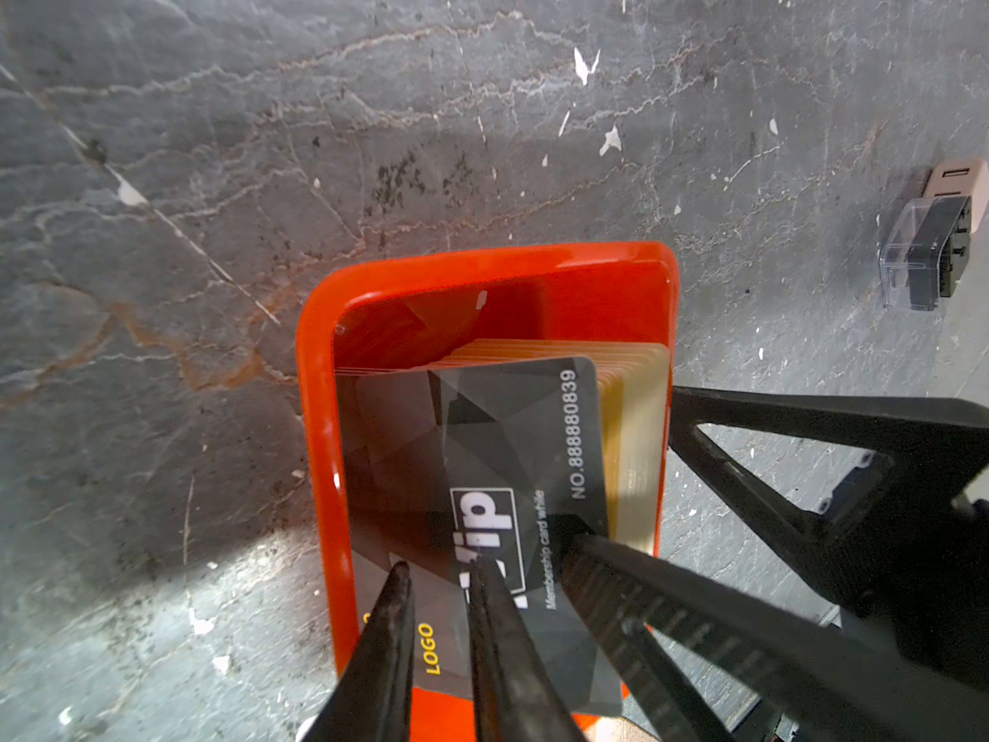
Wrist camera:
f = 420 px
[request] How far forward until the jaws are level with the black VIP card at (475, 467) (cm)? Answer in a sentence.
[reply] The approach depth from the fingertips to the black VIP card at (475, 467) is about 1.4 cm.
